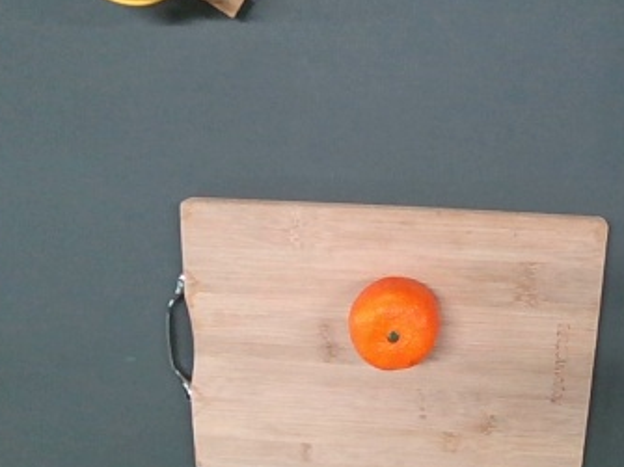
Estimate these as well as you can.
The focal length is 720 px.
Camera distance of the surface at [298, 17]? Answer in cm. 54.6 centimeters.
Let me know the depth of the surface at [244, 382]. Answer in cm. 61.5 centimeters.
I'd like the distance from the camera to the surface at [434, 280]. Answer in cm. 55.9 centimeters.
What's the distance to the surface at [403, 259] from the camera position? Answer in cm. 56.0 centimeters.
